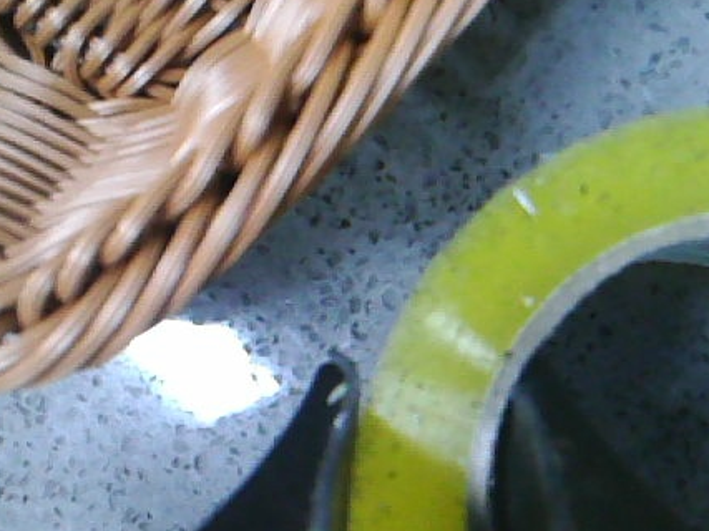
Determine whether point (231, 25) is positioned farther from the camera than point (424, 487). Yep
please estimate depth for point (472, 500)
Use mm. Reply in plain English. Point (472, 500) has a depth from the camera of 99mm.
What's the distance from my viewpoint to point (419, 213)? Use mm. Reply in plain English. The camera is separated from point (419, 213) by 165mm.
